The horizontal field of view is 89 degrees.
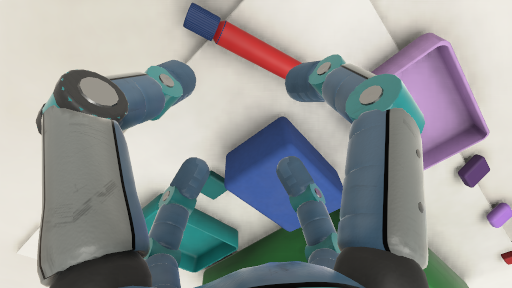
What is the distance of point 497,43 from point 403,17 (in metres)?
0.093

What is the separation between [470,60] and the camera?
0.761 feet

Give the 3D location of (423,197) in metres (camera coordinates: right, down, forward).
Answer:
(0.035, 0.011, 0.053)

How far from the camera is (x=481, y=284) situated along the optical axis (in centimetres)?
55.2

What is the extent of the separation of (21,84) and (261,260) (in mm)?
331

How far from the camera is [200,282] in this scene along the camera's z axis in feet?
1.574

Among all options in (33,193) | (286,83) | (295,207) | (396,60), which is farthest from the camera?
(33,193)

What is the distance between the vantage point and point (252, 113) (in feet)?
0.818

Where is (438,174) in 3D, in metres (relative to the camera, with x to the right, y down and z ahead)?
(0.225, 0.038, 0.319)

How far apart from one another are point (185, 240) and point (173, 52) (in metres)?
0.274

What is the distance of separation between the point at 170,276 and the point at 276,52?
0.165 meters

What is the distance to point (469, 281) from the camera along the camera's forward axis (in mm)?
538

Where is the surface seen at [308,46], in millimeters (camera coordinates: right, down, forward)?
(43, -79, 211)

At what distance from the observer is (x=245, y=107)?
0.245m

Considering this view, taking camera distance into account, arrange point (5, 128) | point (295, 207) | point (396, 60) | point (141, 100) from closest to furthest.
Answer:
point (141, 100)
point (295, 207)
point (396, 60)
point (5, 128)

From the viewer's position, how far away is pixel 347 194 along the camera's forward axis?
0.180 feet

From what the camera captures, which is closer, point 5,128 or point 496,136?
point 5,128

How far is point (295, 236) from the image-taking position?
1.126 ft

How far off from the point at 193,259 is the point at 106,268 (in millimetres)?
402

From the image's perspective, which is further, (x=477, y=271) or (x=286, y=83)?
(x=477, y=271)

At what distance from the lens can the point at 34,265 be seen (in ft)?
1.389

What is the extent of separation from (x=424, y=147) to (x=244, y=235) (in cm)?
26.2
